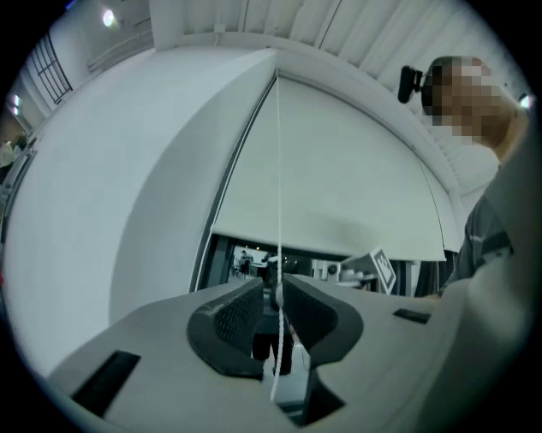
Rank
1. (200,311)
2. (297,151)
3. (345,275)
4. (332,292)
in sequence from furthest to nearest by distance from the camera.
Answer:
1. (297,151)
2. (345,275)
3. (332,292)
4. (200,311)

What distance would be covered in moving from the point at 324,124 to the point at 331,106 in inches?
12.64

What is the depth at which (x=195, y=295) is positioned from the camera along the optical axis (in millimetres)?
65

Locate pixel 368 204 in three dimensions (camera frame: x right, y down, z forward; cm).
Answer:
(37.4, -4.4, 42.6)

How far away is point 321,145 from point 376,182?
0.307 meters

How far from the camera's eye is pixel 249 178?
350mm

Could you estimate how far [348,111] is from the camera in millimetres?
696

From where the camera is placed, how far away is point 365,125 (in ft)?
2.246

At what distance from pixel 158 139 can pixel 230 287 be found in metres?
0.189

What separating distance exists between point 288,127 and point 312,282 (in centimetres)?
56.5

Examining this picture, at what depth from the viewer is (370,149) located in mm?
575

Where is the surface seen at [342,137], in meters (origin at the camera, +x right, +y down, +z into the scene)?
(0.361, -0.397, 0.537)

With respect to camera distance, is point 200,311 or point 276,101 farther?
point 276,101

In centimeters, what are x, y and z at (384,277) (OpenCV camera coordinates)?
(15.7, 8.5, 13.5)

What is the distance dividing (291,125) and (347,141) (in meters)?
0.298

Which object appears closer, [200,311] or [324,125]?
[200,311]

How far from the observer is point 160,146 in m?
0.115

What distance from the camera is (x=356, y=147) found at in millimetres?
537

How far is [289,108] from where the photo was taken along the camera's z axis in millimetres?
522

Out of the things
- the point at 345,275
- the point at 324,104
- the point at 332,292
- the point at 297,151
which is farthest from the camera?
the point at 324,104

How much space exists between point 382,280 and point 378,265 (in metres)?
0.021

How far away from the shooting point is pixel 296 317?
0.081 metres

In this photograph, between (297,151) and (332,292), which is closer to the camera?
(332,292)
